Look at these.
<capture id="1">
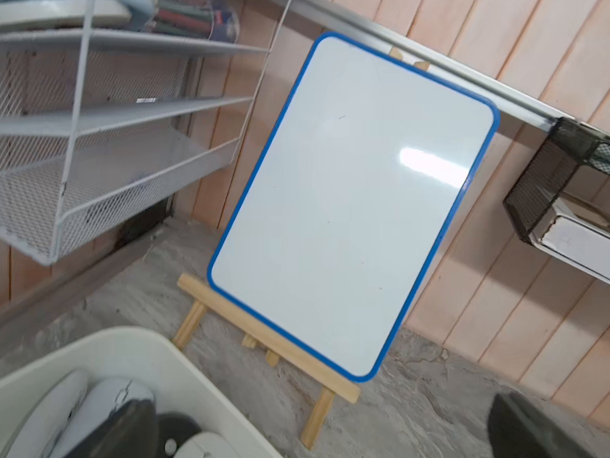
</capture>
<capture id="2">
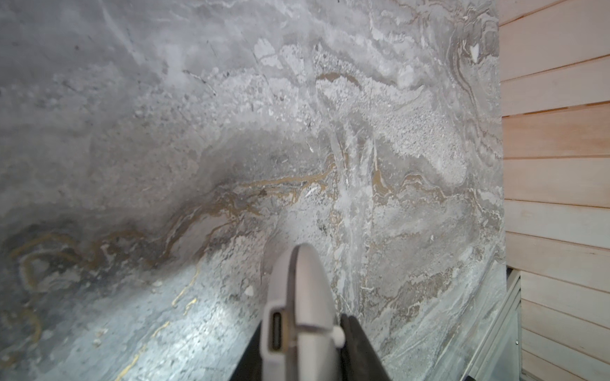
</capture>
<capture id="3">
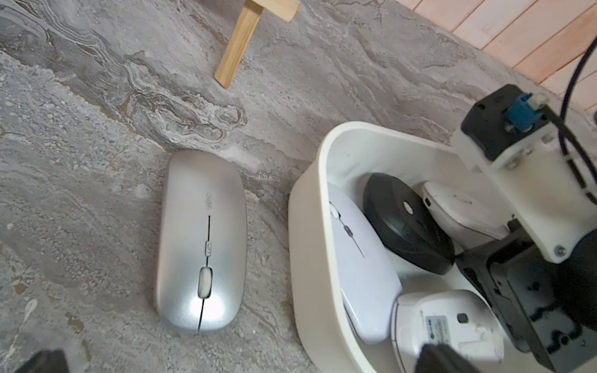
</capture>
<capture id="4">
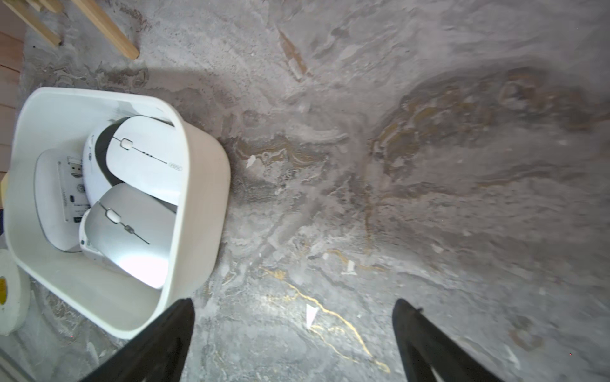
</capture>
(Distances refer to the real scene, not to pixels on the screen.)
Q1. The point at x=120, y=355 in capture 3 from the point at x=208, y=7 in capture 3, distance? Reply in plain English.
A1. Somewhere around 10.8 inches.

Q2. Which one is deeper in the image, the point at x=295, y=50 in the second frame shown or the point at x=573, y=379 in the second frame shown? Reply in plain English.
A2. The point at x=573, y=379 in the second frame shown is farther.

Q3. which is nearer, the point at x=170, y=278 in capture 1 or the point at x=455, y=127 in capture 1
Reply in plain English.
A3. The point at x=455, y=127 in capture 1 is closer to the camera.

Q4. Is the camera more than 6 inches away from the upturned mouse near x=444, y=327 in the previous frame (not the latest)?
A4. Yes

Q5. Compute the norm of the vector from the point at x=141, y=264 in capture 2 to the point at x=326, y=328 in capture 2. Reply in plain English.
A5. Around 3.3 inches, point to point.

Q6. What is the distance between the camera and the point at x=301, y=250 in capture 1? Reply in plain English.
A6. Roughly 14.8 inches from the viewpoint.

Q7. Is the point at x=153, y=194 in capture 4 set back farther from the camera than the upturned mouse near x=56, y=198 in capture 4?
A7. No

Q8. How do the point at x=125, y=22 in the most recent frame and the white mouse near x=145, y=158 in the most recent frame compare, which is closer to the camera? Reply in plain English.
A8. The white mouse near x=145, y=158 in the most recent frame is nearer the lens.

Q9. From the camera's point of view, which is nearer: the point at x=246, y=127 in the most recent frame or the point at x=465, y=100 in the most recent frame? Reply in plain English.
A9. The point at x=465, y=100 in the most recent frame is closer to the camera.

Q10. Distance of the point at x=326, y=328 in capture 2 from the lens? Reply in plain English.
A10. It's roughly 2.7 inches from the lens.

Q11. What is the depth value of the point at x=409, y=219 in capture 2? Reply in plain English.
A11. I'd say 8.5 inches.

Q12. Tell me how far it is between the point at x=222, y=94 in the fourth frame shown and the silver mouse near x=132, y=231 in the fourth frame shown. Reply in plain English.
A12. About 5.4 inches, straight-line.

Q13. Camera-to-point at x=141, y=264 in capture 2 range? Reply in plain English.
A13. About 4.0 inches from the camera.

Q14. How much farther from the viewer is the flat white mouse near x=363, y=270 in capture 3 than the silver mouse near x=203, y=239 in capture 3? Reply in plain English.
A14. The flat white mouse near x=363, y=270 in capture 3 is farther by 2.0 inches.

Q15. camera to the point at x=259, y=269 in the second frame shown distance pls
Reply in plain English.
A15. Close to 5.3 inches.

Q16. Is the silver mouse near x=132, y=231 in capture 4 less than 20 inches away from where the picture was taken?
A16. Yes

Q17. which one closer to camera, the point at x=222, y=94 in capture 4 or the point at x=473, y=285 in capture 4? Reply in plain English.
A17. The point at x=473, y=285 in capture 4.

